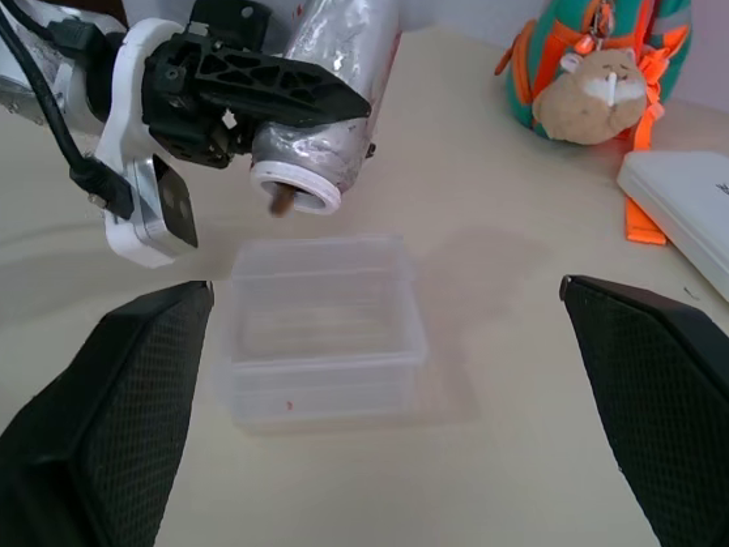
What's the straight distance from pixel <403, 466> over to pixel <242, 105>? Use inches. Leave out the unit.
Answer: 7.0
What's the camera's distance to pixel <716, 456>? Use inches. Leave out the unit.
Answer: 2.5
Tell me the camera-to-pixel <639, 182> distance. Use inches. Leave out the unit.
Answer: 16.6
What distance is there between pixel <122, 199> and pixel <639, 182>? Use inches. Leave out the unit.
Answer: 15.3
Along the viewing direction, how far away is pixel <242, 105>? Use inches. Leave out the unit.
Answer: 8.7
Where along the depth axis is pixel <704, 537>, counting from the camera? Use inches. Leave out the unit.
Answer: 2.6
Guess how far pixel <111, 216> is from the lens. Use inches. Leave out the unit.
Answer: 8.7
